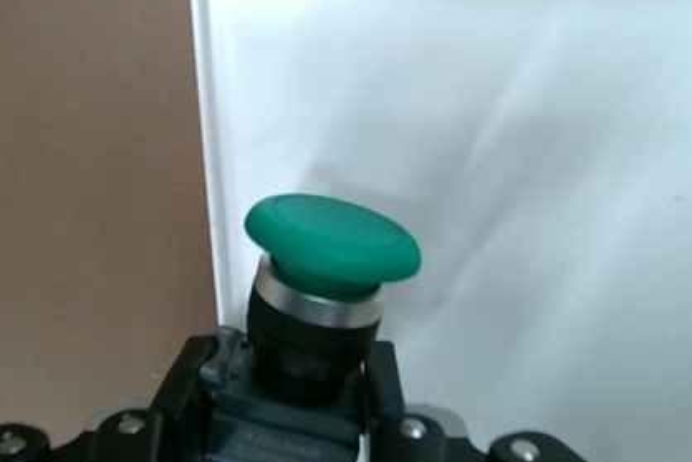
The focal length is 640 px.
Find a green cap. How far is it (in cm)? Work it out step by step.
Position in the image: (333, 249)
Endpoints: (246, 231), (420, 266)
Span in pixels = √((420 − 246)² + (266 − 231)²) = 177 px
Physical span ≈ 3.8 cm
Depth = focal length × physical span / span in pixels = 640 × 3.8 / 177 = 13.7 cm
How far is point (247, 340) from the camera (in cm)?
14.1
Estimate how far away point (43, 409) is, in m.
0.305
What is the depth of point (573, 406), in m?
0.205
